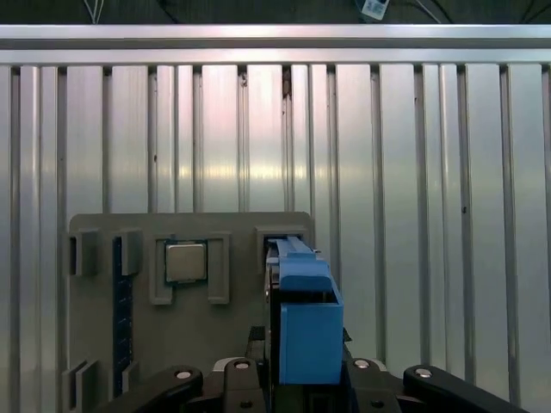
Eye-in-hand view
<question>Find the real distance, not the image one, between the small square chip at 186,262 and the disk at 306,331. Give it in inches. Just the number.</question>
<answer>7</answer>
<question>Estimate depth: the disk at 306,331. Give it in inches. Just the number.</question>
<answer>4</answer>
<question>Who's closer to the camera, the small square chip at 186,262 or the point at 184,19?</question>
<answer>small square chip at 186,262</answer>
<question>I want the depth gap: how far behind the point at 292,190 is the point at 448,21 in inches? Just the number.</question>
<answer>35</answer>
